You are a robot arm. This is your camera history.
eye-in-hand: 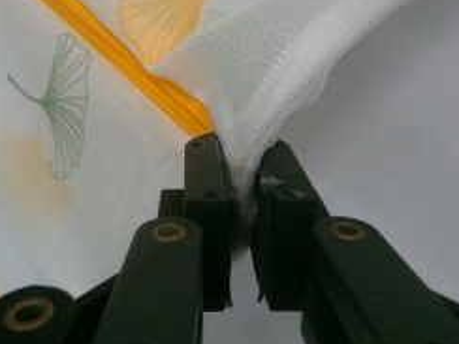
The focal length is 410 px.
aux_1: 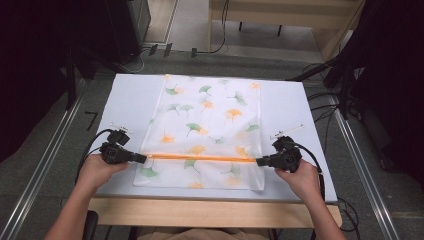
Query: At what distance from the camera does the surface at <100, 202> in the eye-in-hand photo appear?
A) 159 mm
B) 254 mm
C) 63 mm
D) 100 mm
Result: A
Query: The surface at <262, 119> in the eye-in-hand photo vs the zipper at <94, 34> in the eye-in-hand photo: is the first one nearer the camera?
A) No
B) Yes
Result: B
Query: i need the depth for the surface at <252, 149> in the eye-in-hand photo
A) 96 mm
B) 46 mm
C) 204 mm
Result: A
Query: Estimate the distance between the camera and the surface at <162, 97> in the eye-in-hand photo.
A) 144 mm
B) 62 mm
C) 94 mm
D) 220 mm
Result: A
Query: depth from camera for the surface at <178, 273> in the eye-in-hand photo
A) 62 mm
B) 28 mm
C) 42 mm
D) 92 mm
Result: A
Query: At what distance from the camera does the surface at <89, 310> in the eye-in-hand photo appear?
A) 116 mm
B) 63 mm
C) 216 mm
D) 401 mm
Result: B
